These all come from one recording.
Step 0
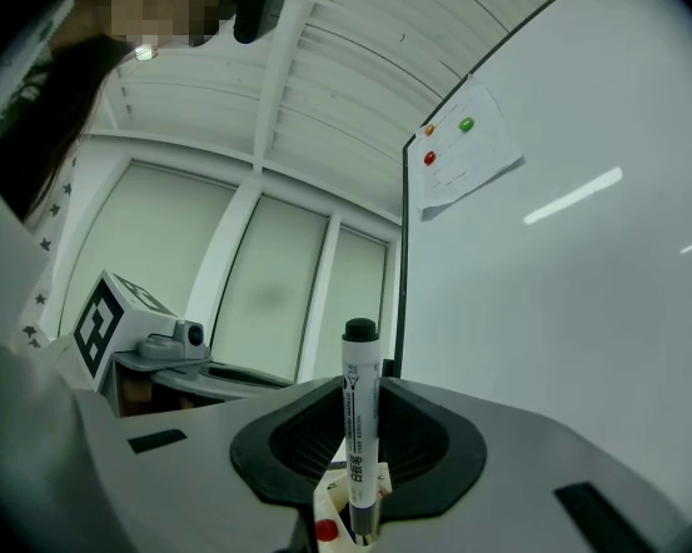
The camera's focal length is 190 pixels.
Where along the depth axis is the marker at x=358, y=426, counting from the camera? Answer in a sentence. From the viewpoint of this photo, the marker at x=358, y=426 is 0.09 metres away.
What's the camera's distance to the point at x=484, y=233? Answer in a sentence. In camera coordinates, the point at x=484, y=233 has a depth of 0.17 metres.
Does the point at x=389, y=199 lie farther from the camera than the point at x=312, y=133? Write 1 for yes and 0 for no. 1
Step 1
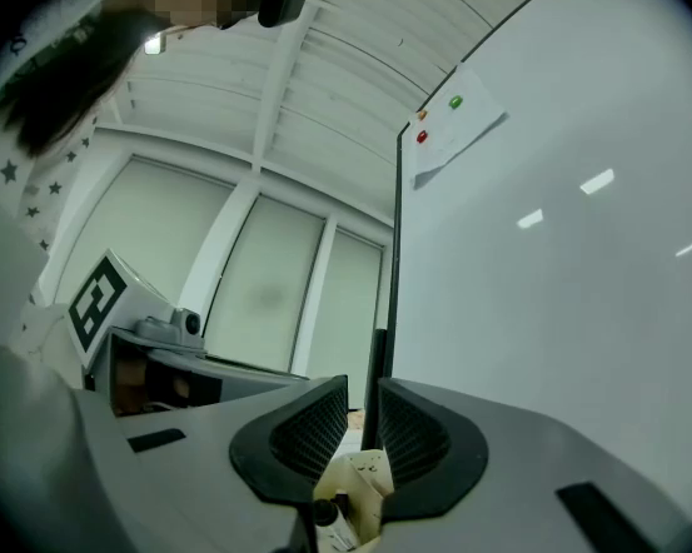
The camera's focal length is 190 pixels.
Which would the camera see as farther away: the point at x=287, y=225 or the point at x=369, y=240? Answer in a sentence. When the point at x=287, y=225 and the point at x=369, y=240 are compared by camera distance, the farther is the point at x=369, y=240.
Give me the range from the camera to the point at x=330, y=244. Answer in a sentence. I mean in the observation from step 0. The range from the camera to the point at x=330, y=244 is 1.87 metres.
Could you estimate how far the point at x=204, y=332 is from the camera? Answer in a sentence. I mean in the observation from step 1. Measured from the camera, the point at x=204, y=332 is 1.38 metres away.
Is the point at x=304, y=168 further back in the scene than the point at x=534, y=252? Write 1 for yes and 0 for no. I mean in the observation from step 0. 1
